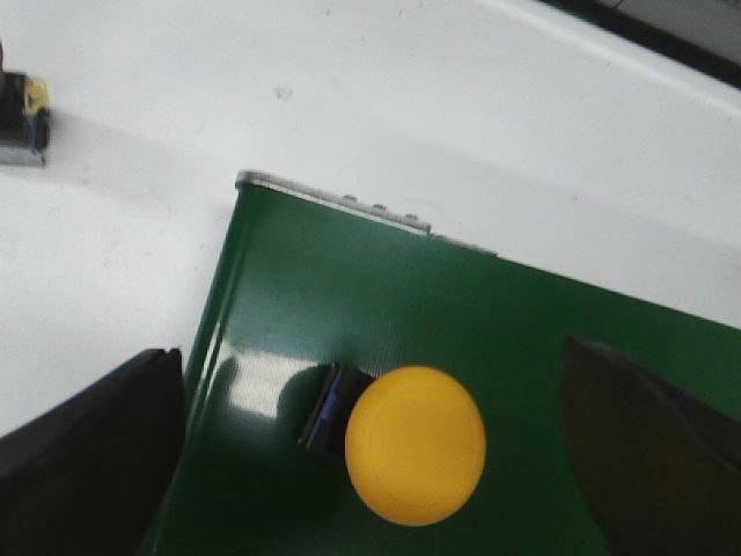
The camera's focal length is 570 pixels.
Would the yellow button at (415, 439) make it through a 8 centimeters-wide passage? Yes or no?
yes
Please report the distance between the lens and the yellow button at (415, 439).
15.3 centimeters
